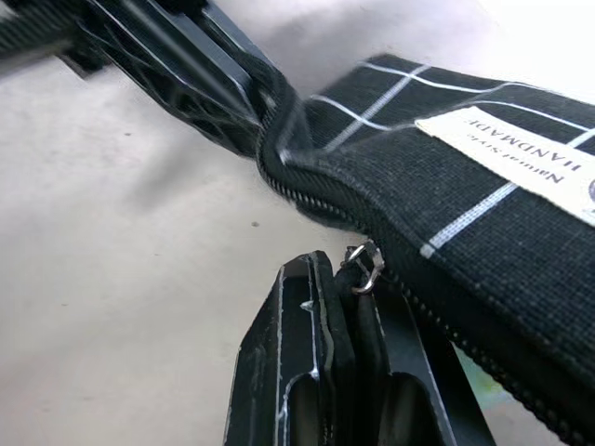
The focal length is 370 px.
Query: How far does the surface at (185, 75) lie from the point of view of this shot, in millimetres?
Result: It's roughly 97 millimetres from the lens.
Query: How far does the surface at (145, 137) lie from the point of view of this shot, in millimetres?
Result: It's roughly 158 millimetres from the lens.
Query: How far does the surface at (570, 223) lie from the point of view of this shot, in millimetres?
Result: It's roughly 63 millimetres from the lens.
Query: How far does the surface at (52, 111) lie from the point of view of this shot, in millimetres?
Result: It's roughly 161 millimetres from the lens.
Query: How far does the surface at (355, 286) lie from the point of view of this shot, in millimetres?
Result: It's roughly 74 millimetres from the lens.
Query: How far does the surface at (388, 156) lie from the point of view of this shot, in millimetres?
Result: It's roughly 78 millimetres from the lens.
Query: How far is the surface at (320, 266) from where the picture was taken, in millimetres?
Result: 79 millimetres or so.
